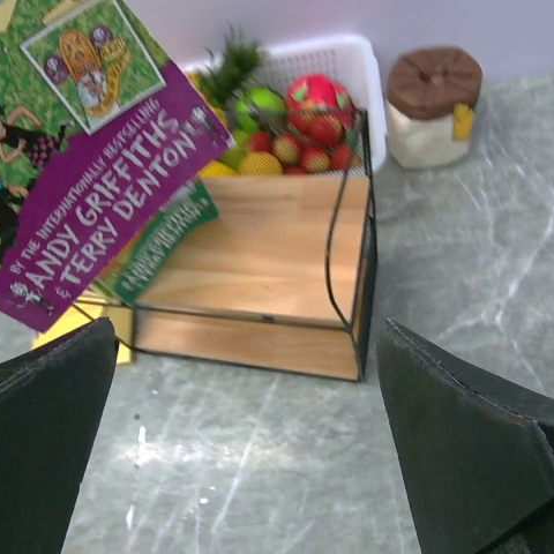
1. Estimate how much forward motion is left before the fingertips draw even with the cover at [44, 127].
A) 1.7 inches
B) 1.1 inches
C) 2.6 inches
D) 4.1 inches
C
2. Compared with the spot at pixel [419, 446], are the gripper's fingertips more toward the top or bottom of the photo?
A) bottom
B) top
B
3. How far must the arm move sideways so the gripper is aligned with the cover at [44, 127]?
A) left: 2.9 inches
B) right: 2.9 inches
A
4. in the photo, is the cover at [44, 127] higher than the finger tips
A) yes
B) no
A
